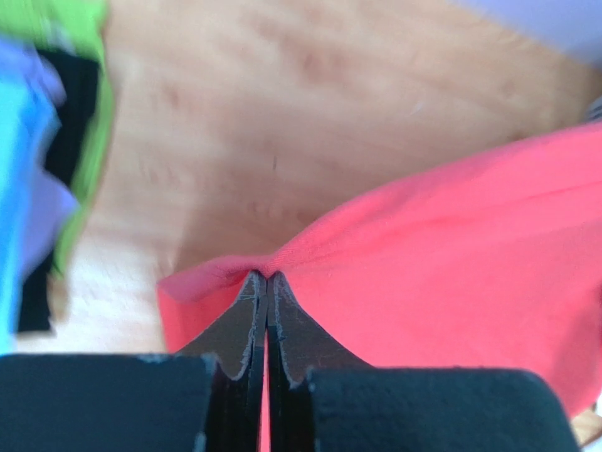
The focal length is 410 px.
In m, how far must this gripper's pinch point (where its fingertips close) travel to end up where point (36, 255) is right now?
0.262

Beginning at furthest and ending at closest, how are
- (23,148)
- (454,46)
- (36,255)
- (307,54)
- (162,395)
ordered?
(454,46), (307,54), (36,255), (23,148), (162,395)

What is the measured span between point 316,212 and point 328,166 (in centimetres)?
5.6

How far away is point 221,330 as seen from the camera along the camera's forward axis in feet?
0.292

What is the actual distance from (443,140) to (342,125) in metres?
0.142

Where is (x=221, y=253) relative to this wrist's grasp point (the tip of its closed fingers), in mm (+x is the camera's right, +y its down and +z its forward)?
(-73, 9, 277)

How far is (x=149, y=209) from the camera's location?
1.319 feet

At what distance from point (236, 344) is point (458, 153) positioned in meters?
0.525

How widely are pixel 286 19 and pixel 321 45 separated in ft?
0.163

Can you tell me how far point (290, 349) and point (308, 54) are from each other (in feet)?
1.493

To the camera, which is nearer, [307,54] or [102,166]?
[102,166]

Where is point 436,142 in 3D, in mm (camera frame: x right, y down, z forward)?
(172, -107, 533)

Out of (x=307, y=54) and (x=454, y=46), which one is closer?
(x=307, y=54)

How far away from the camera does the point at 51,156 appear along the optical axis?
0.302 m

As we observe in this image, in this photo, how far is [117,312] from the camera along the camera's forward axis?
0.385m

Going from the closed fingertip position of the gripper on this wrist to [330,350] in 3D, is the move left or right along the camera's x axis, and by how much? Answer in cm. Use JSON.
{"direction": "right", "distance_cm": 1.8}

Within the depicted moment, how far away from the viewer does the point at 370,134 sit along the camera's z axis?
0.499m

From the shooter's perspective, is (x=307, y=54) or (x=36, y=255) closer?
(x=36, y=255)

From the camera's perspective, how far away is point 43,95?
264 mm

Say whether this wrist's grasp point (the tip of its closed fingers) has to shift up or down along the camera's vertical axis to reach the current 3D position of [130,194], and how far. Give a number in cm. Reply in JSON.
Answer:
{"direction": "up", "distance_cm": 5.2}

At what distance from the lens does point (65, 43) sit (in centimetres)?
35.3

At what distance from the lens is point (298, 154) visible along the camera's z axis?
1.522 feet

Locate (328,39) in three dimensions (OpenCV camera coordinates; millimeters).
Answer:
(32, -221, 487)

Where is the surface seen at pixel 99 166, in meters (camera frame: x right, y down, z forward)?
(-0.192, -0.057, 0.372)

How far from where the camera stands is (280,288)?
0.403 ft

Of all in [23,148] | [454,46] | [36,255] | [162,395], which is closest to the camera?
[162,395]

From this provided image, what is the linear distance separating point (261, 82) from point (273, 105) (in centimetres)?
2.8
